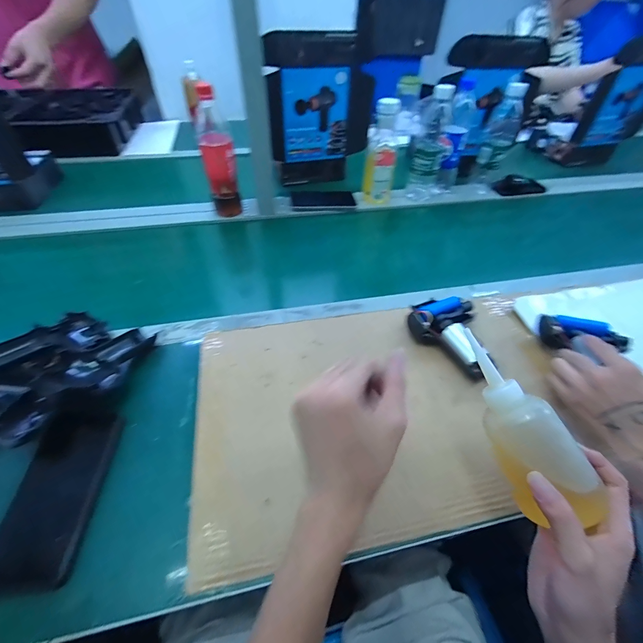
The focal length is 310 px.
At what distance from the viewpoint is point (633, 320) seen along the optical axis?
515 mm

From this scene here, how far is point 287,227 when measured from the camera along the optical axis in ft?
2.536

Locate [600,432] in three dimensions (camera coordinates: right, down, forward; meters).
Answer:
(0.300, 0.119, 0.337)

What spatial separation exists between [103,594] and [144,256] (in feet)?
1.998

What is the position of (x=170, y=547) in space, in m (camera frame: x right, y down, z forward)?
(-0.147, 0.219, 0.305)

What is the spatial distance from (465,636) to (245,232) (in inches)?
31.34

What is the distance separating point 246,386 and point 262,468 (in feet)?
0.338

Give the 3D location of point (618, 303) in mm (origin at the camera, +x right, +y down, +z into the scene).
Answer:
(503, -30, 532)

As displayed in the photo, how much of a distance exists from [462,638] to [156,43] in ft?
5.045

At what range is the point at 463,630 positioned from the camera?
0.400 m

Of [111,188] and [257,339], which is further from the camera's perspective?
[111,188]

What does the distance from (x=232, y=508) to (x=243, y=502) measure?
0.011m

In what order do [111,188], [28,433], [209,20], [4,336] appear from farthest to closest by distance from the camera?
1. [111,188]
2. [209,20]
3. [4,336]
4. [28,433]

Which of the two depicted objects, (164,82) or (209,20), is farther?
(164,82)

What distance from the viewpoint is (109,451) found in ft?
1.139

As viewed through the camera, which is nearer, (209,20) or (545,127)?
(209,20)

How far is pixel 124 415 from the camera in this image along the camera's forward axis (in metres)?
0.383

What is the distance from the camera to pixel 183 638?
14.46 inches

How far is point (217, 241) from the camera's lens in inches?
29.45

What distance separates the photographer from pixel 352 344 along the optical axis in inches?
17.48

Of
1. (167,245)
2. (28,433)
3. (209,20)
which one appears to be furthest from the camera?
(209,20)

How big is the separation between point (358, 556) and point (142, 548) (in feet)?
0.682

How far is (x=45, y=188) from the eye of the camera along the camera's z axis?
0.749 metres
